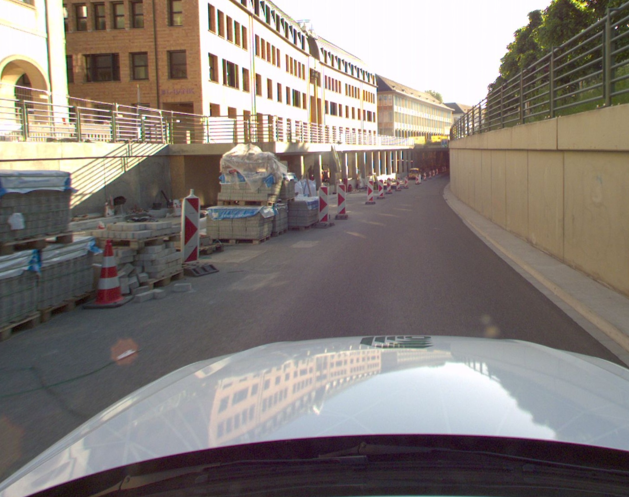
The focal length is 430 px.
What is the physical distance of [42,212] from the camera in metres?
5.15

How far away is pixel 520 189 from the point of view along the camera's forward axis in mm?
8554

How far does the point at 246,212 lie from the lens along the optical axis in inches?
392

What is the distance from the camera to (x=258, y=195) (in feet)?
34.5

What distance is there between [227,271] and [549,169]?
5565 millimetres

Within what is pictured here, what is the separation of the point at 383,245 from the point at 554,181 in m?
3.88

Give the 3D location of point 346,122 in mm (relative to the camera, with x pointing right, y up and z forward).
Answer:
(5705, 21270, 71821)

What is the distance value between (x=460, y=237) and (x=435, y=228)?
5.59ft

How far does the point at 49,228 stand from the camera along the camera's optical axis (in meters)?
5.29

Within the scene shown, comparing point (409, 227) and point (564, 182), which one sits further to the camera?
point (409, 227)

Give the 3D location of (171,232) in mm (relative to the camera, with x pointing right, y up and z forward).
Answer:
(-2090, 286, 7054)

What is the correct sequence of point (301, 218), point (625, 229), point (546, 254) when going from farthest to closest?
point (301, 218) > point (546, 254) > point (625, 229)

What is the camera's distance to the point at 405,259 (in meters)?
7.76

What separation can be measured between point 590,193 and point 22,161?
1499 cm

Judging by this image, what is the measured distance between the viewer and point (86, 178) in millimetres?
16444

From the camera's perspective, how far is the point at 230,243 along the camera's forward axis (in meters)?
10.2

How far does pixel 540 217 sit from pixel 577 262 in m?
1.70

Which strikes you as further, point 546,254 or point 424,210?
point 424,210

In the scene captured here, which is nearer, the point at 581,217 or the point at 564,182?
the point at 581,217

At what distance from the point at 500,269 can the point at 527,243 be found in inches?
82.9

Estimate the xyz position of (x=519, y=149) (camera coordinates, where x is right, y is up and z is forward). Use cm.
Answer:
(423, 197, 816)

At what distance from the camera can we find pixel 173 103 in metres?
33.7

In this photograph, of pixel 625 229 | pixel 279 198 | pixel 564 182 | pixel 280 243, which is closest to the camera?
pixel 625 229
